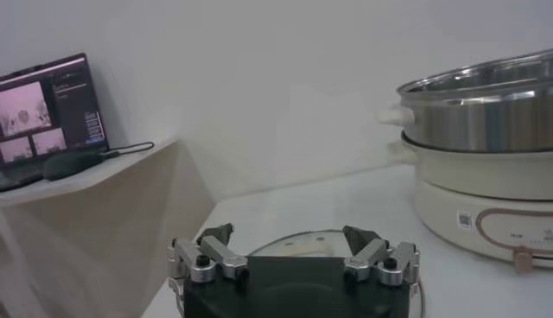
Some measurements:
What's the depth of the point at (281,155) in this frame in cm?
75.0

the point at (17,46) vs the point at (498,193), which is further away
point at (17,46)

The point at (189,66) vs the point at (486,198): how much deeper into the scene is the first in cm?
37.0

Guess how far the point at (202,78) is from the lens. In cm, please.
71.9

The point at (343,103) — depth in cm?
69.8

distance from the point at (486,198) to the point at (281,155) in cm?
47.8

